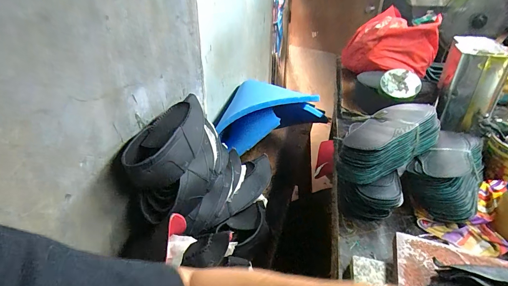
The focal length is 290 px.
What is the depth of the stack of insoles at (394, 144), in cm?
55.3
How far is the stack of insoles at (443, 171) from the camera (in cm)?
55.5
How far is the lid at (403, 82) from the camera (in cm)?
80.4
